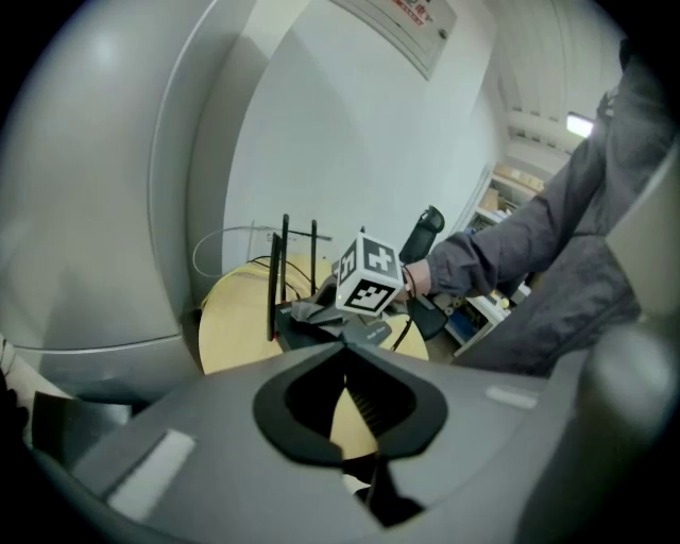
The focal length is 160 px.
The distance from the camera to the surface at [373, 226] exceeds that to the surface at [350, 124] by 31.0cm.
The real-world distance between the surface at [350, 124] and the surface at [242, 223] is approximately 47.6cm.
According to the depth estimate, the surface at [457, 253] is 20.4cm from the camera.
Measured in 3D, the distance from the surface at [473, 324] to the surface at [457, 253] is 226.6cm.
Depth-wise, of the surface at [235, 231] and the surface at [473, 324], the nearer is the surface at [235, 231].
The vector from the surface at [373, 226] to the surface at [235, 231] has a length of 56.6cm.
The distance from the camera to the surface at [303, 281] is 48.4cm.
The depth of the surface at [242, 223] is 46.0cm.
